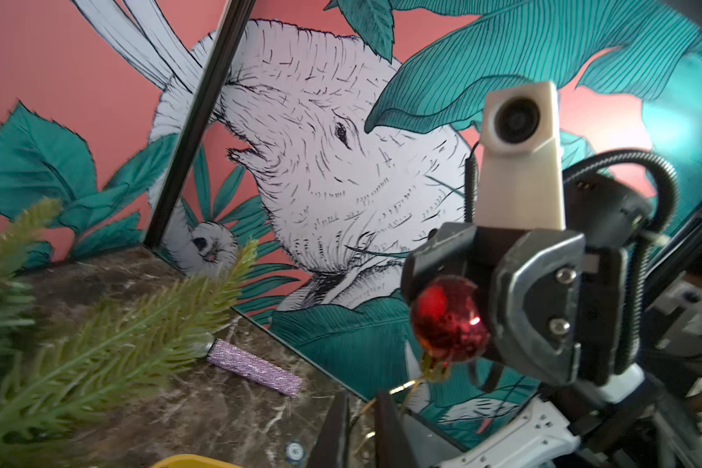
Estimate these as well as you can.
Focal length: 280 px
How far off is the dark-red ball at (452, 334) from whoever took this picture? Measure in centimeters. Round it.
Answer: Somewhere near 8 cm.
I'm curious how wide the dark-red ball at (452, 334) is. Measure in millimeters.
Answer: I'd put it at 21 mm.
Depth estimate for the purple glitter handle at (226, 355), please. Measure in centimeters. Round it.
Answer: The depth is 53 cm.
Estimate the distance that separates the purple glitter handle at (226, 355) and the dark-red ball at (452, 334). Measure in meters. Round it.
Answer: Just about 0.55 m.
